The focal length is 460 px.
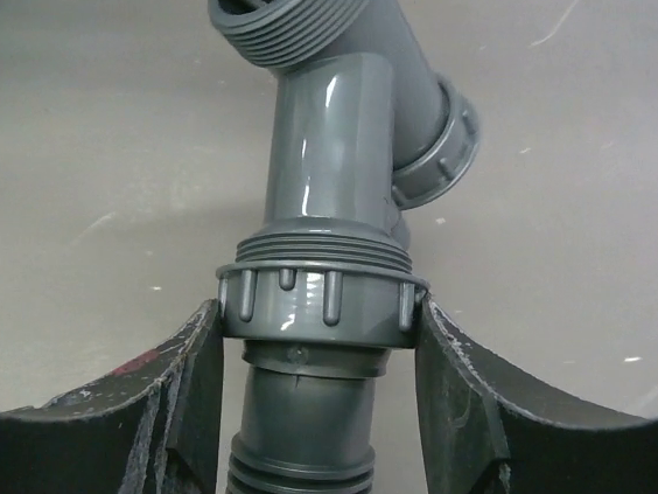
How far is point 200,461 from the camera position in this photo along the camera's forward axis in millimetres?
97

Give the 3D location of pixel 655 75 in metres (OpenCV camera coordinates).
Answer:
(0.323, -0.170, 0.442)

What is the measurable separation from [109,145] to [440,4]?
30.6 cm

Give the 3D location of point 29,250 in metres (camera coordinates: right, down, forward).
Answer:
(-0.159, 0.002, 0.244)

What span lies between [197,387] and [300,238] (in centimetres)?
5.1

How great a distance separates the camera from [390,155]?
0.501 feet

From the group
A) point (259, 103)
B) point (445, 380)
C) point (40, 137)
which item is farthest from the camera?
point (259, 103)

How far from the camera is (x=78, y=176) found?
0.873ft

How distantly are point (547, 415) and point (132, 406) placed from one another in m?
0.062

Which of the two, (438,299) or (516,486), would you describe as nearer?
(516,486)

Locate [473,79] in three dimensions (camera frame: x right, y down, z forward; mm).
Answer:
(119, -138, 375)

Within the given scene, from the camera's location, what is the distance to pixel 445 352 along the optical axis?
103 millimetres

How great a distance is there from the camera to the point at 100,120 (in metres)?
0.283

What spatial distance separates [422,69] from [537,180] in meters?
0.218

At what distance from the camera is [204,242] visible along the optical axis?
0.880 feet

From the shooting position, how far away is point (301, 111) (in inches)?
5.71

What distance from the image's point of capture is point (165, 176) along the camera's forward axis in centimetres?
27.9

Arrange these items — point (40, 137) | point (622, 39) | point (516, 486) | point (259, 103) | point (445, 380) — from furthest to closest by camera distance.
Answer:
point (622, 39)
point (259, 103)
point (40, 137)
point (445, 380)
point (516, 486)

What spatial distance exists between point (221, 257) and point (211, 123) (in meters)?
0.095

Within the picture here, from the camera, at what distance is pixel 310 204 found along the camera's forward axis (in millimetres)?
139

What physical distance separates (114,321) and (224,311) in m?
0.134

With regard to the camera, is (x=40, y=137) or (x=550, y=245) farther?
(x=550, y=245)

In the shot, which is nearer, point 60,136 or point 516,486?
point 516,486
